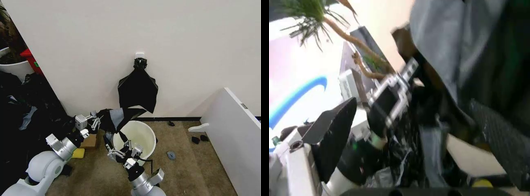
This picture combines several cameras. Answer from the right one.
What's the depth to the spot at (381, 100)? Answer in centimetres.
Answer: 19.1 centimetres
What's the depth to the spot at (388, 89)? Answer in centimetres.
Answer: 19.6 centimetres
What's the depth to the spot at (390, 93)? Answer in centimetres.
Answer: 19.5 centimetres
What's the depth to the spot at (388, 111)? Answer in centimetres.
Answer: 19.0 centimetres
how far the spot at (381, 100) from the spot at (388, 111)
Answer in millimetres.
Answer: 17 millimetres
